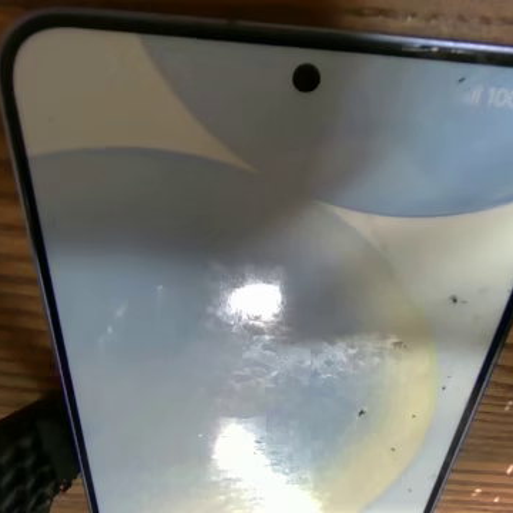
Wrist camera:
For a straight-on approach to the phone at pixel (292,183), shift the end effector 1 mm right and 53 mm up.
